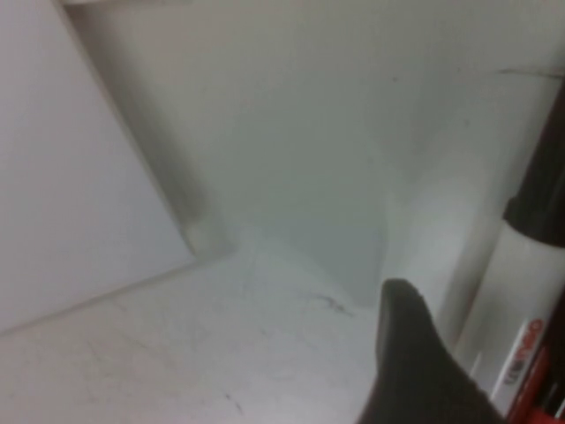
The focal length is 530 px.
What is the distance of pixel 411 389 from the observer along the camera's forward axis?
0.067 m

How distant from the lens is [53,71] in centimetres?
11.4

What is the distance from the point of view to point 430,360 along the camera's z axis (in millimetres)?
76

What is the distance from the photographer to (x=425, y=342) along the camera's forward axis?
0.273 feet

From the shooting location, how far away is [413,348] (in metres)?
0.080
